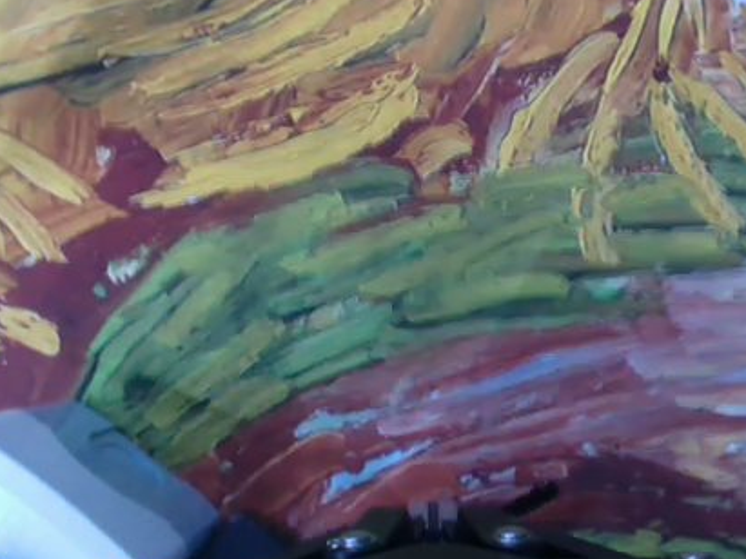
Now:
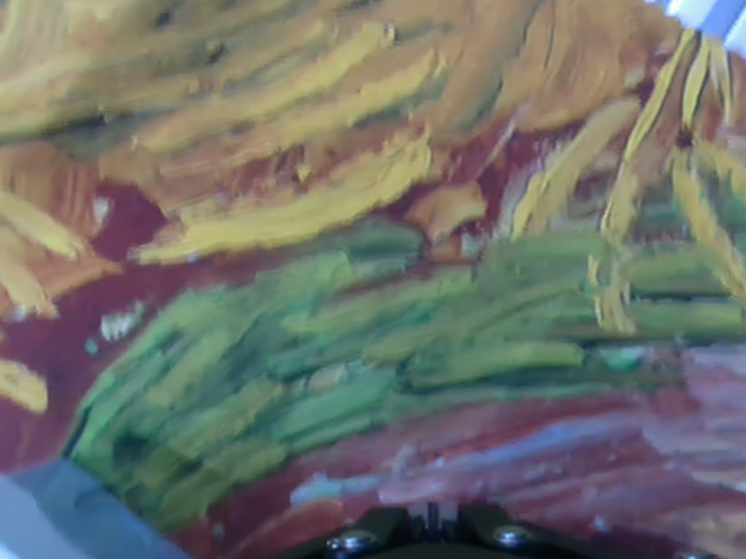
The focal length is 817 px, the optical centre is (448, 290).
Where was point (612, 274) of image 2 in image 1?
[595, 206]
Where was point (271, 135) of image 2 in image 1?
[264, 77]
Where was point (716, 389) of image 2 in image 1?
[696, 315]
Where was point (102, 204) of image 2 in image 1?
[104, 149]
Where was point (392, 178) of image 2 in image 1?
[382, 118]
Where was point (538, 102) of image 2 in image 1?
[520, 38]
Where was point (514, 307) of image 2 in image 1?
[502, 241]
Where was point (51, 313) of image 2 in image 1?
[60, 258]
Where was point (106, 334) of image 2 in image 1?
[113, 278]
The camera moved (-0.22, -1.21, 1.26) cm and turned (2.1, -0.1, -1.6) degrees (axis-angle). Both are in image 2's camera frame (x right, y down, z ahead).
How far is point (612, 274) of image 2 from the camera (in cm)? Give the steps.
In image 1: (595, 206)
Lens distortion: small
Without the rotation = (595, 206) rotated by (-2.1, 0.1, 1.6) degrees = (598, 240)
Shift in y = 240 - 274 = -34 px
Pixels from centre = 240 - 290 = -50 px
Depth = (focal length × move down - pixels from centre × move ahead) / shift = (817 × (-1.21) - (-50) × 1.26) / (-34) = (-988.57 - (-63)) / (-34) = -925.57 / (-34) = 27.2 cm
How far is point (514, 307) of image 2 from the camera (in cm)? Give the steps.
In image 1: (502, 241)
Lens distortion: small
Without the rotation = (502, 241) rotated by (-2.1, 0.1, 1.6) degrees = (504, 273)
Shift in y = 273 - 307 = -34 px
Pixels from centre = 273 - 290 = -17 px
Depth = (focal length × move down - pixels from centre × move ahead) / shift = (817 × (-1.21) - (-17) × 1.26) / (-34) = (-988.57 - (-21.42)) / (-34) = -967.15 / (-34) = 28.4 cm
